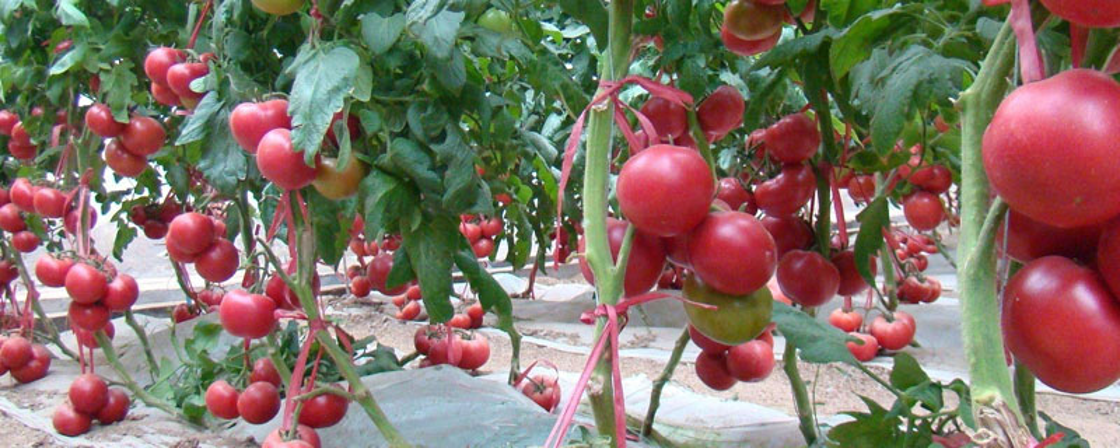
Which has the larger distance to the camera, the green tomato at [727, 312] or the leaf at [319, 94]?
The leaf

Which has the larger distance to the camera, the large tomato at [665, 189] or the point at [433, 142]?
The point at [433, 142]

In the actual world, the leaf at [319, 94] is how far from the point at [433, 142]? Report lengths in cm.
21.4 cm

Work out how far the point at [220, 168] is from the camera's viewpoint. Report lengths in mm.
1373 mm

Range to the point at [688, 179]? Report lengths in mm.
793 mm

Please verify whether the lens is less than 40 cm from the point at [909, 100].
No

